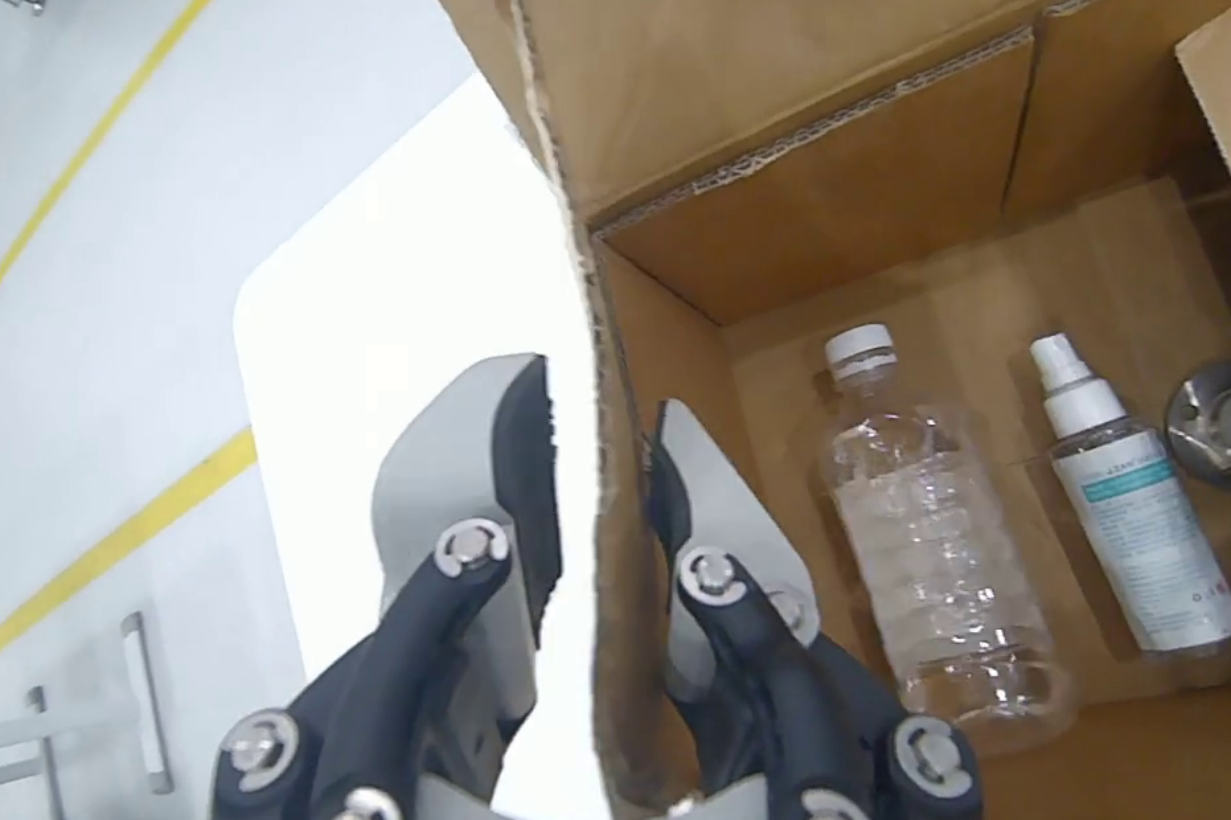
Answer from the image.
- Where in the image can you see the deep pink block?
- not in frame
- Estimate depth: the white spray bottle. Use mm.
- 238 mm
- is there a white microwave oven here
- nope
